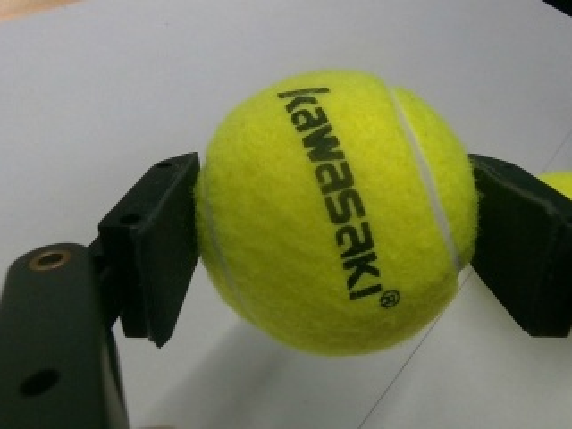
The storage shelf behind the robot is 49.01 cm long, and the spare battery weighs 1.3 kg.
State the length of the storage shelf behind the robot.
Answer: The storage shelf is 49.01 cm long.
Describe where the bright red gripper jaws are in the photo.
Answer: The jaws are black, not red.
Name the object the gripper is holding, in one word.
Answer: Ball
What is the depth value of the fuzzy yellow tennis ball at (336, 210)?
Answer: 0.059 m
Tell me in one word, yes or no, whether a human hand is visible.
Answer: No
